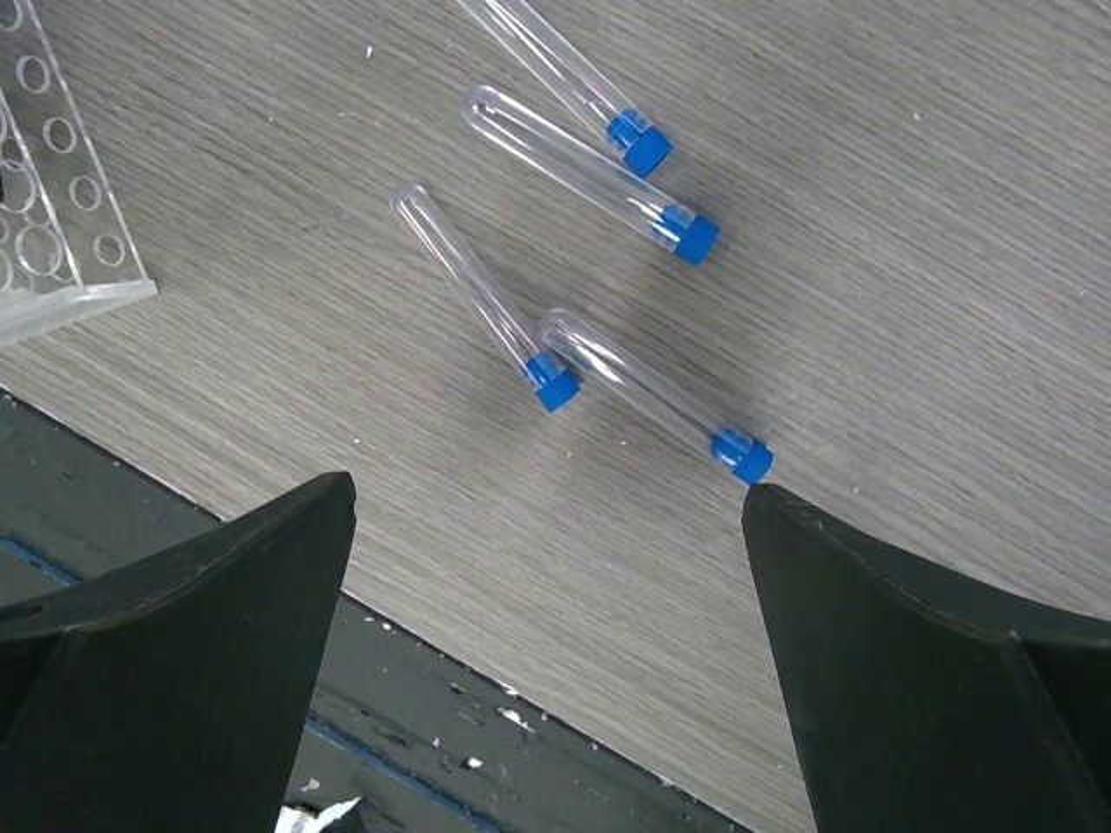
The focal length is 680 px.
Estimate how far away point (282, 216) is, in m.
0.221
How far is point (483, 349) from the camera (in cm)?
22.3
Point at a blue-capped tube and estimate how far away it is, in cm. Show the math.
Position in the image: (552, 382)
Endpoints: (398, 189), (567, 401)
Size in pixels = sqrt((567 - 398)^2 + (401 - 189)^2) = 271 px
Real size: about 8.2 cm
Depth = focal length * real size / size in pixels = 680 * 8.2 / 271 = 20.6 cm
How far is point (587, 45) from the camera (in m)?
0.195
